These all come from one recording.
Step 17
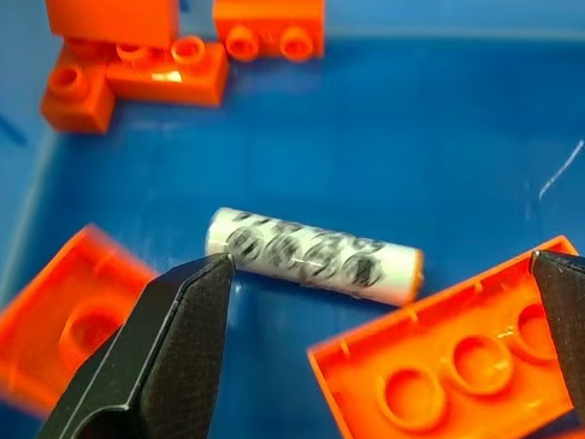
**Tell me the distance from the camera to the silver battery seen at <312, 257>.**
Maybe 11 centimetres.

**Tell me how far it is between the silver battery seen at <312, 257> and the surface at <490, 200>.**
Just about 5 centimetres.

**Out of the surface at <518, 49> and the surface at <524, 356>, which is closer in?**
Looks like the surface at <524, 356>.

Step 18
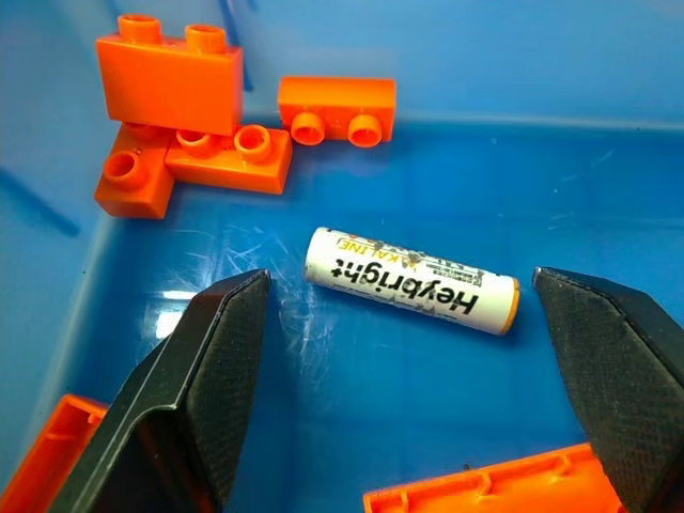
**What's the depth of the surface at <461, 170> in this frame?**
12 centimetres from the camera.

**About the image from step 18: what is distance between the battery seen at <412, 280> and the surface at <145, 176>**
Best guess: 7 centimetres.

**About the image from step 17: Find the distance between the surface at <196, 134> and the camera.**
14 centimetres.

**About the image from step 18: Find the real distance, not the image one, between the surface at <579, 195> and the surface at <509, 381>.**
I get 6 centimetres.

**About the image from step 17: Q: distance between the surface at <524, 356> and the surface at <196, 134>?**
They're about 10 centimetres apart.

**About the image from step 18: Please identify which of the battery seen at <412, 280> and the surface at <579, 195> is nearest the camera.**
The battery seen at <412, 280> is in front.

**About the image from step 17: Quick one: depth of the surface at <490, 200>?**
Estimated at 12 centimetres.

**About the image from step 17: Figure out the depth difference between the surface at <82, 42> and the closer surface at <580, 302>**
Something like 6 centimetres.

